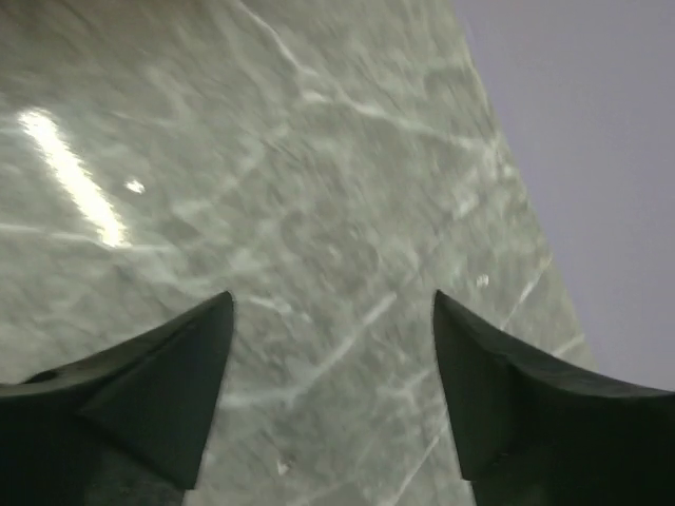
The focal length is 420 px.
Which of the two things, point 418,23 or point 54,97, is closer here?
point 54,97

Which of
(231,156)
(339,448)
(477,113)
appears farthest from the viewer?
(477,113)

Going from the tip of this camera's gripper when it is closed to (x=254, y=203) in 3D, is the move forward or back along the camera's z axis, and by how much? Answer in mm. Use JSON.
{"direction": "forward", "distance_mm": 88}

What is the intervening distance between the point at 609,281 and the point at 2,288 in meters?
0.417

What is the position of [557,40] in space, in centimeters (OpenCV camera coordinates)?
(14.9, -14.8, 28.8)

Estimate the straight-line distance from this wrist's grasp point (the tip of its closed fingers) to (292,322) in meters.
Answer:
0.104

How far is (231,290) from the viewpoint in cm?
22.9

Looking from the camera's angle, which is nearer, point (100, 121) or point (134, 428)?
point (134, 428)

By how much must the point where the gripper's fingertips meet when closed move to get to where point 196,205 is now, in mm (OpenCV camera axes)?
(-74, -43, 72)

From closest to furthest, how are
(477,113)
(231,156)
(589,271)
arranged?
(231,156)
(477,113)
(589,271)

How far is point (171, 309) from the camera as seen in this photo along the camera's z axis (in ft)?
0.700

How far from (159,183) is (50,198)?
0.048m

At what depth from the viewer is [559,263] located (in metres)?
0.379

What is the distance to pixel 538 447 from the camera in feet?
0.221

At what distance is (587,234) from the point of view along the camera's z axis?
1.136ft

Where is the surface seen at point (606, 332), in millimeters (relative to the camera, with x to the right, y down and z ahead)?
(243, 76, 382)

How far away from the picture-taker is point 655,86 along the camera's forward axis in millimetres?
262

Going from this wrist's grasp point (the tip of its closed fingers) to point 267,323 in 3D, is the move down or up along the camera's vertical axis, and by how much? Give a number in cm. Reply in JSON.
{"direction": "down", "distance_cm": 2.3}

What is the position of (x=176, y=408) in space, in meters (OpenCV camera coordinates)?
(-0.042, 0.039, 0.102)

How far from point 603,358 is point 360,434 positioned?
0.276 m

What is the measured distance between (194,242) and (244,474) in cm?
13.2

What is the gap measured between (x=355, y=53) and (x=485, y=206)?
0.155 m

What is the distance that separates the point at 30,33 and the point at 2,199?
3.03 inches

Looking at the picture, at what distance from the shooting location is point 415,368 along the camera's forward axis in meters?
0.293

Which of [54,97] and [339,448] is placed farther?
[339,448]

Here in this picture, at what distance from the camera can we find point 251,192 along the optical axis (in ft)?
0.776

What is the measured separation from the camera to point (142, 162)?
0.208m
